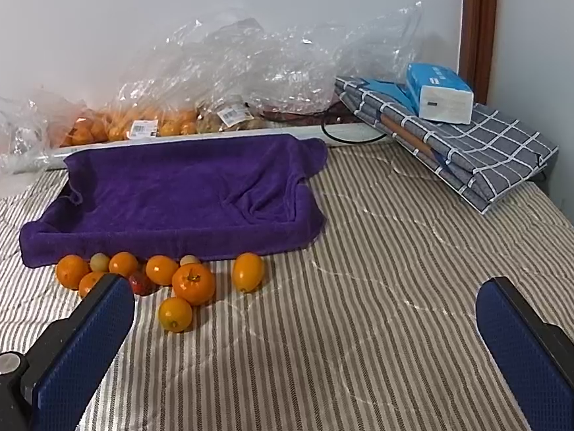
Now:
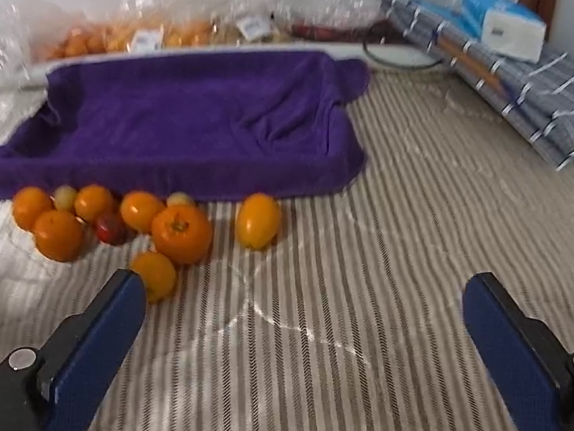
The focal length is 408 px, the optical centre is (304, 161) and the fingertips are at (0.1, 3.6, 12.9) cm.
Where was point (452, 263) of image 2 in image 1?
[391, 293]
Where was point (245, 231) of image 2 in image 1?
[239, 279]
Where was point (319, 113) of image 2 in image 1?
[288, 188]
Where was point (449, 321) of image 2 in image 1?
[388, 334]
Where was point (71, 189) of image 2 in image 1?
[104, 255]
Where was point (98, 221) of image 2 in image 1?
[129, 278]
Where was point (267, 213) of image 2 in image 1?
[254, 266]
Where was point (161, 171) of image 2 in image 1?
[173, 239]
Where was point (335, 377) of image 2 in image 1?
[308, 372]
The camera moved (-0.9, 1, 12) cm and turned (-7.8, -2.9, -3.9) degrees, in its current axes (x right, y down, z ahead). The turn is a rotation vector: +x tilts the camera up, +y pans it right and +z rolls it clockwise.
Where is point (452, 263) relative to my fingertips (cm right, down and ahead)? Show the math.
Match in image 1: (391, 293)
Lens distortion: too large to triangulate
Depth ~ 28.0 cm
Right of the camera ~ 10.9 cm
Down from the camera ~ 7.5 cm
Offset = (right, down, depth) - fingertips = (10.9, 7.5, 28.0) - (0.1, 3.6, 12.9) = (10.8, 3.9, 15.1) cm
Is that point where the fingertips would close? no
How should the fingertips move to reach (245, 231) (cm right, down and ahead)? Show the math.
Match in image 1: (239, 279)
Lens distortion: too large to triangulate
Depth ~ 28.4 cm
Right of the camera ~ -4.2 cm
Down from the camera ~ 5.0 cm
Offset = (right, down, depth) - fingertips = (-4.2, 5.0, 28.4) - (0.1, 3.6, 12.9) = (-4.3, 1.4, 15.5) cm
Is that point where the fingertips would close? no
